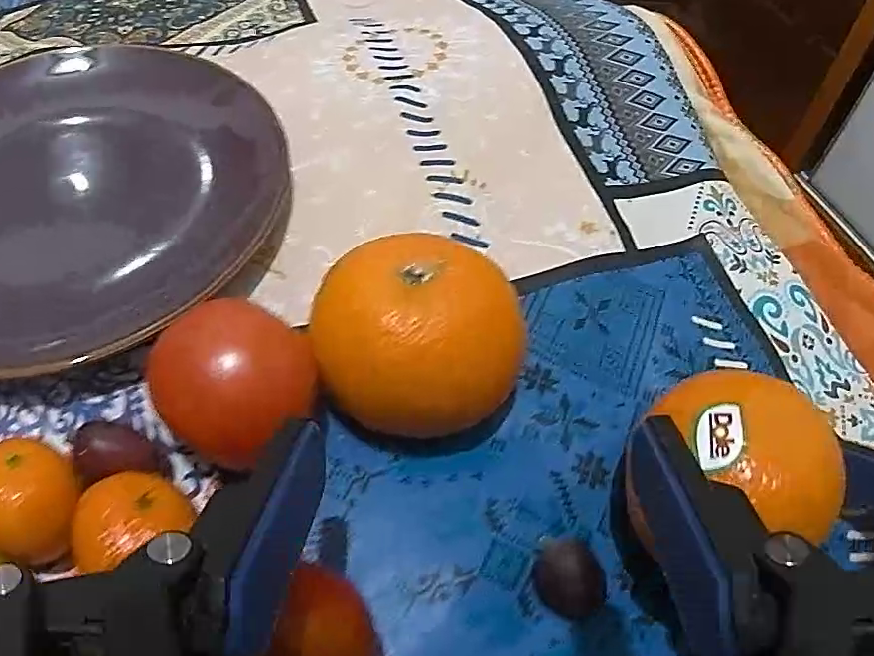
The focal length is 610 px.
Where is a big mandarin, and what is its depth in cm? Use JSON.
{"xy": [420, 332], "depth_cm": 16.4}
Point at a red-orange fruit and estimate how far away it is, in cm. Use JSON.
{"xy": [321, 645], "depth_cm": 10.5}
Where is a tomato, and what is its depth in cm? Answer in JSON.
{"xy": [231, 377], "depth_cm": 14.5}
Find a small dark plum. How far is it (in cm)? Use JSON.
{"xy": [569, 575], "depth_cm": 15.2}
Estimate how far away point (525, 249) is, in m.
0.241
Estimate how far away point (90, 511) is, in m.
0.118
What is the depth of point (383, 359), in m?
0.161
